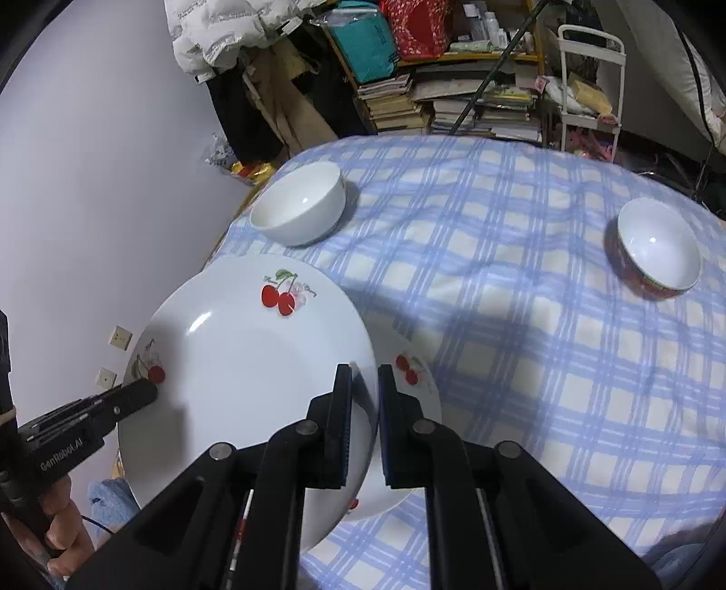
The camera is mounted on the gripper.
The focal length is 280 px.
Estimate the distance between the camera and the spot at pixel (211, 163). In cm, please. 94.0 centimeters
depth of the spot at pixel (513, 418)
In cm, please. 18.8 centimeters
Give me the range from the camera to the spot at pixel (223, 184). In cm, please. 110.0 centimeters
